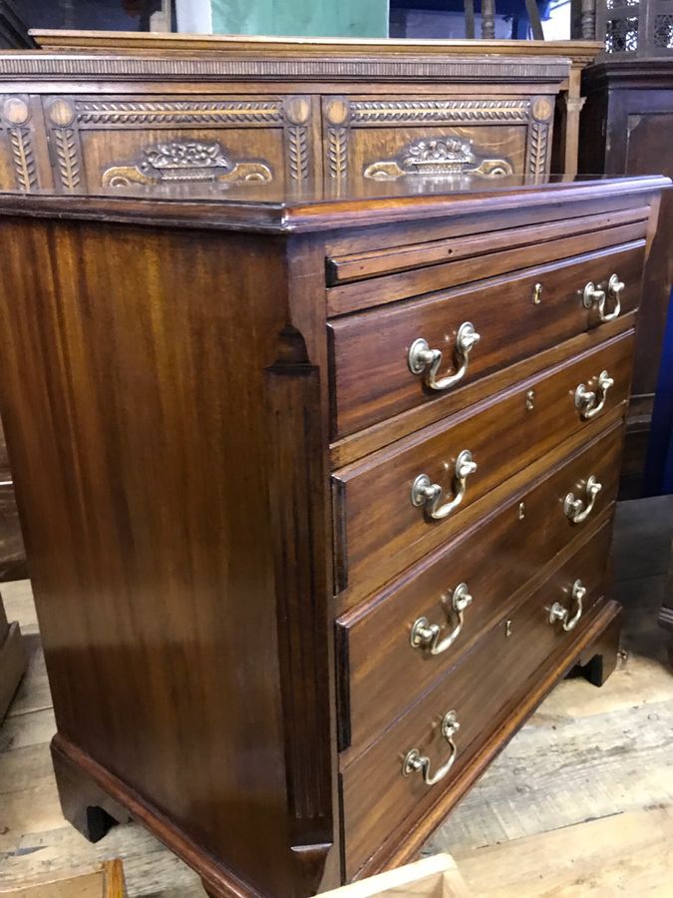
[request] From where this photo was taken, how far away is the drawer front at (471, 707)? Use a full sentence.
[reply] In this image, the depth of the drawer front at (471, 707) is roughly 5.1ft.
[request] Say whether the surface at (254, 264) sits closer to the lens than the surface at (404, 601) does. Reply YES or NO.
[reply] YES.
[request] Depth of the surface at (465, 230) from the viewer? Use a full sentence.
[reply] The distance from the camera to the surface at (465, 230) comes out to 4.2ft.
